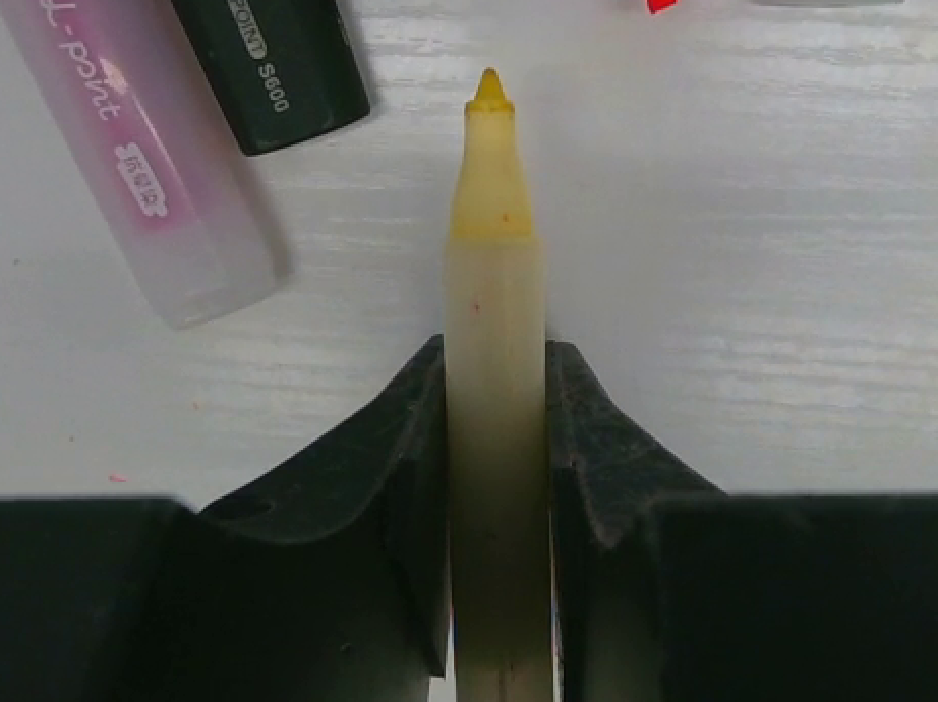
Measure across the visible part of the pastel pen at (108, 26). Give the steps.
Actual span ≈ 2.4 cm
Edge pixels: (30, 67), (155, 3)
Span in the image = √((155 - 30)² + (67 - 3)²) = 140 px
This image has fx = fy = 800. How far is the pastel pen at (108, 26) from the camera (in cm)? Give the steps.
Depth = focal length × actual span / span in the image = 800 × 2.4 / 140 = 13.7 cm
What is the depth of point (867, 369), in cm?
15.5
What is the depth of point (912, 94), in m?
0.141
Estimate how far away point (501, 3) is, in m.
0.138
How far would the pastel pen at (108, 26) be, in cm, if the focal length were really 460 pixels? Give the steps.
Depth = focal length × actual span / span in the image = 460 × 2.4 / 140 = 7.9 cm
